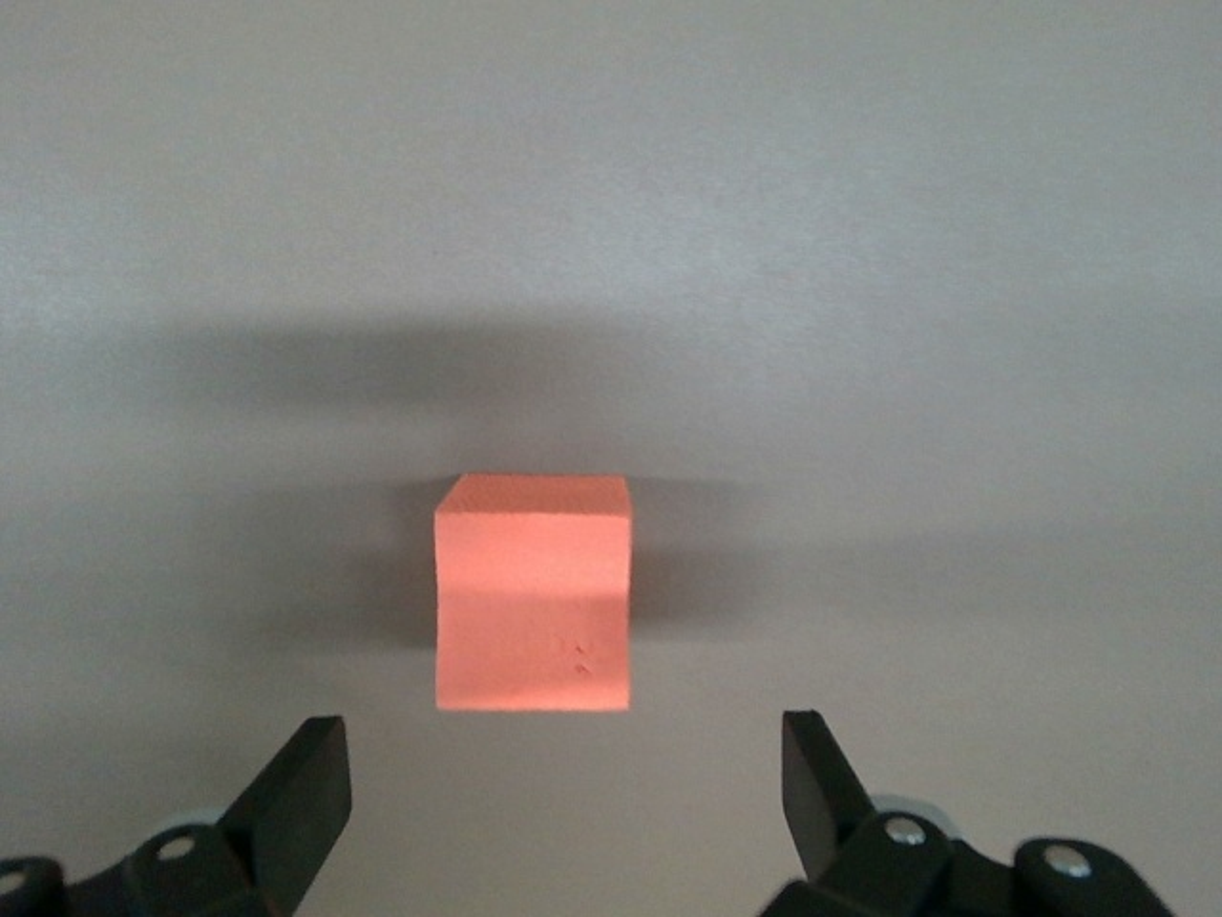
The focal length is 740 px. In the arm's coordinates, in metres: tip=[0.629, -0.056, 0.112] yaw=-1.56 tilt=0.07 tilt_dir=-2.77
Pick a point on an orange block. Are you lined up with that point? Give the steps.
Orange block: at (533, 595)
Going straight down, the gripper lands at: (573, 625)
Error right in the picture ≈ -0.011 m
Error up in the picture ≈ 0.010 m
Picture right, in the arm's axes = (cos(yaw), sin(yaw)) = (cos(-1.56), sin(-1.56)) = (0.011, -1.000)
Picture up, in the arm's axes = (-sin(yaw), cos(yaw)) = (1.000, 0.011)
Move = error right × picture right + error up × picture up = -0.011 × (0.011, -1.000) + 0.010 × (1.000, 0.011) = (0.010, 0.011) m
New position = tip + move = (0.629, -0.056) + (0.010, 0.011) = (0.639, -0.045) m
Distance to move = √(0.010² + 0.011²) = 0.015 m
Lined up (within 0.02 m)? 0.015 < 0.02, so yes
